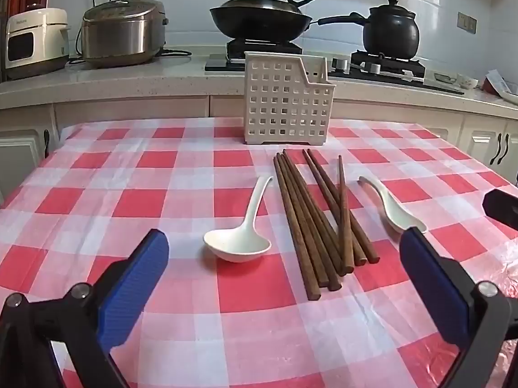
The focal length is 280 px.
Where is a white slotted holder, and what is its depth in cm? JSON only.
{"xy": [289, 91], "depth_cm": 43.6}
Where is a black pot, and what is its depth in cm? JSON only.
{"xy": [389, 28], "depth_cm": 82.7}
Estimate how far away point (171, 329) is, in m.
0.151
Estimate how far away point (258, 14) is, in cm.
65.8
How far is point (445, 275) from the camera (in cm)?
7.3
